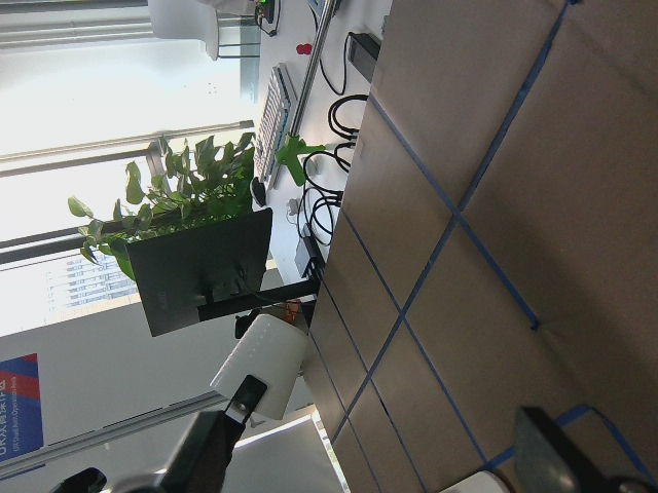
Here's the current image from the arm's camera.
Input: What is the distance between the camera and the point at (335, 179)? Reply in plain English.
Output: Approximately 1014 mm.
Input: What is the distance between the camera and the point at (467, 439)? Reply in plain English.
Output: Approximately 665 mm.
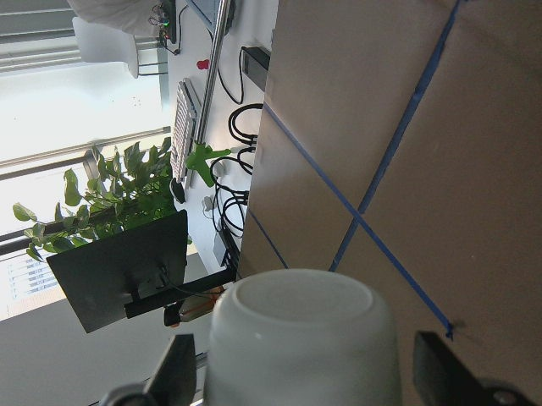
Input: What is the distance between the camera and the point at (491, 30)? Reply in plain English.
Output: Approximately 276 mm.
Input: What is the distance between the camera and the point at (478, 311)? Reply in plain English.
Output: Approximately 356 mm.
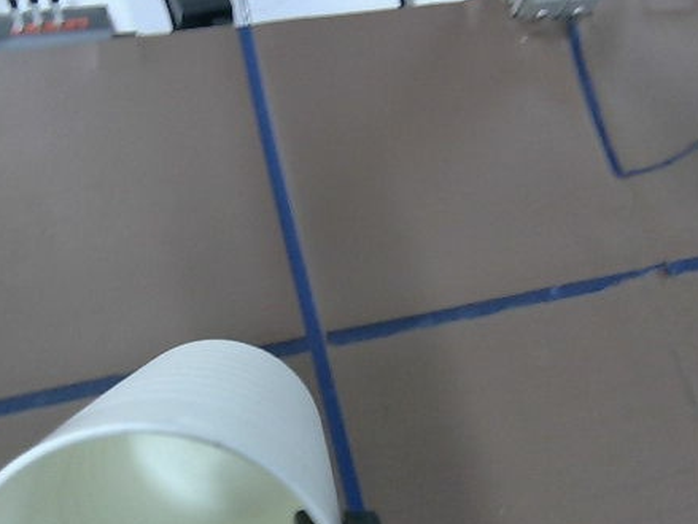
Input: What is the distance between the camera and the point at (110, 96)? Reply in plain English.
Output: Approximately 498 mm.
Input: What is the distance between the camera and the point at (94, 61)? Reply in plain English.
Output: Approximately 506 mm.
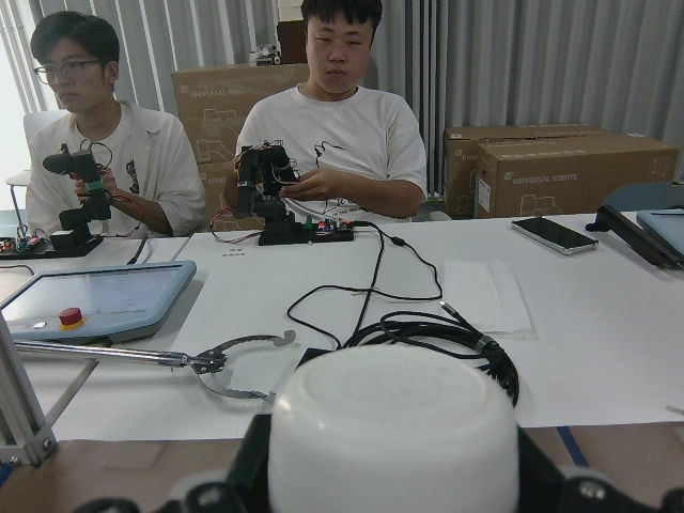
Input: What is the distance between the camera and the point at (500, 189)? Reply in plain English.
Output: Approximately 2542 mm.
Input: What is the distance between the camera and the point at (627, 401)? Reply in plain English.
Output: Approximately 566 mm.
